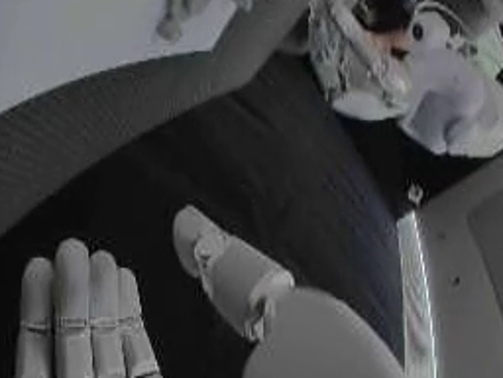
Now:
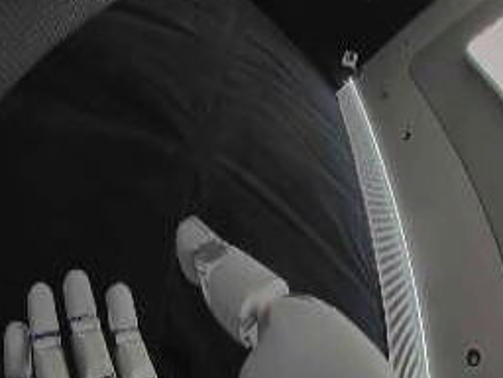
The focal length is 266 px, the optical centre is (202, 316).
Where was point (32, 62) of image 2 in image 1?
[159, 116]
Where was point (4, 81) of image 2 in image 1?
[137, 124]
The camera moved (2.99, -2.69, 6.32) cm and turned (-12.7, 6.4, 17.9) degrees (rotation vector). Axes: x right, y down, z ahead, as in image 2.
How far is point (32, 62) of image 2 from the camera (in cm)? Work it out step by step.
Same point in image 1: (159, 116)
Lens distortion: too large to triangulate
Depth by eye ≈ 26.2 cm
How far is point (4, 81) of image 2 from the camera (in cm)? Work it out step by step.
Same point in image 1: (137, 124)
Lens distortion: too large to triangulate
Depth by eye ≈ 22.5 cm
